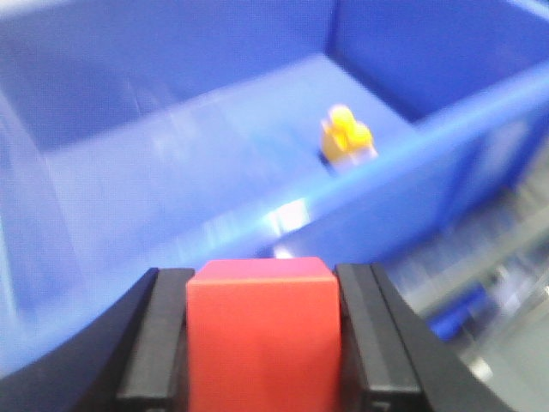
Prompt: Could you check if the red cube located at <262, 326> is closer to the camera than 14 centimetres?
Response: Yes

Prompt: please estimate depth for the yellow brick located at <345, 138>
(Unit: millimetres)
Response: About 451 millimetres from the camera.

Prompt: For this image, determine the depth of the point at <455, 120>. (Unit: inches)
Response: 10.9 inches or so.

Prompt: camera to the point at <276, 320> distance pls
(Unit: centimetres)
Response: 9.6 centimetres or so.

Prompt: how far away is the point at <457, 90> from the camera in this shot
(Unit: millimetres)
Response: Maybe 465 millimetres.

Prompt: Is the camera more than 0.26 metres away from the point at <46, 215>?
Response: Yes

